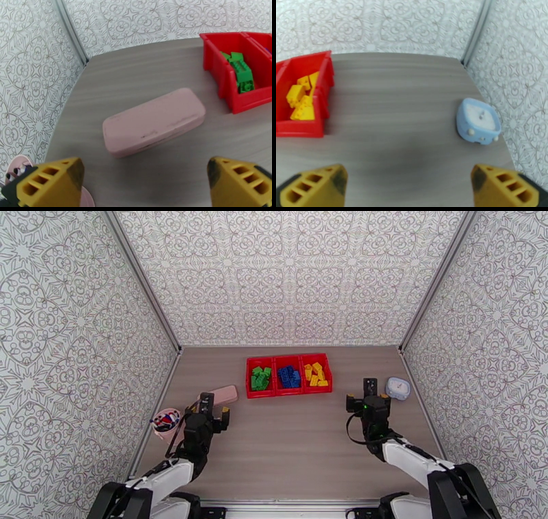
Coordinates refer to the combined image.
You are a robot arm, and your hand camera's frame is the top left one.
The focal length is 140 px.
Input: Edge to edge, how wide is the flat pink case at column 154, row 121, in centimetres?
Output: 6.9 cm
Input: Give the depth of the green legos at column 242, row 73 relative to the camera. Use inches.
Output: 7.8 in
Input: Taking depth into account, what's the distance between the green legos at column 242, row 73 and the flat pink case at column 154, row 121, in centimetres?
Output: 17.6 cm
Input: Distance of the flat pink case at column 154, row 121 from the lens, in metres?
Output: 0.208 m
